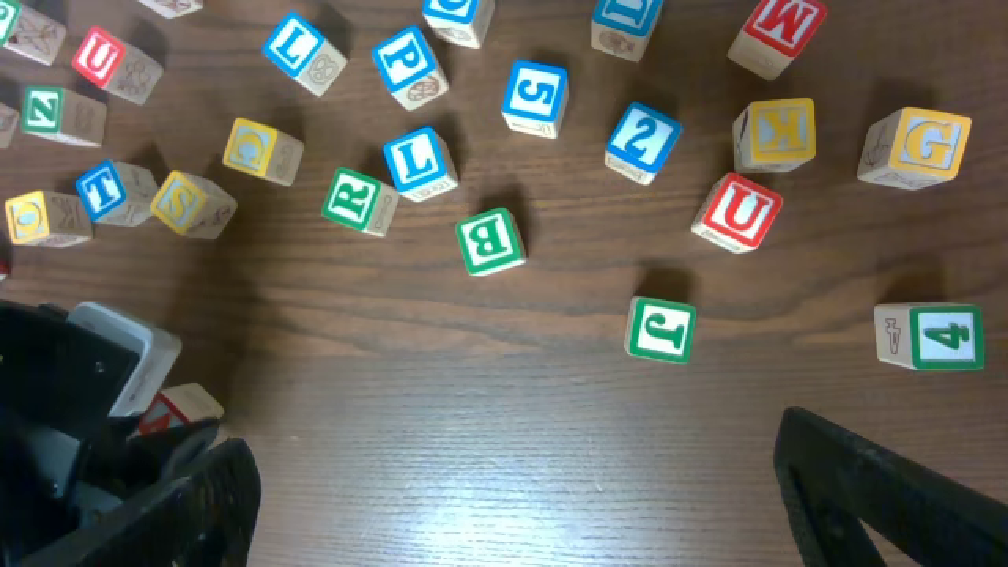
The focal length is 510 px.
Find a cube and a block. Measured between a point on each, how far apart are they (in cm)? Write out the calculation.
Cube: pixel (915, 144), depth ≈ 24.2 cm
Block: pixel (741, 210), depth ≈ 25.5 cm
Gap in the image plane ≈ 8.4 cm
Depth gap = 25.5 - 24.2 = 1.3 cm
Total distance = √(gap in the image plane² + depth gap²) = √(8.4² + 1.3²) = 8.5 cm
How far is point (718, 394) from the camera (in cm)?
28.4
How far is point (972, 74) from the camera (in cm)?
26.6
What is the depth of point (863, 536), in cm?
8.0
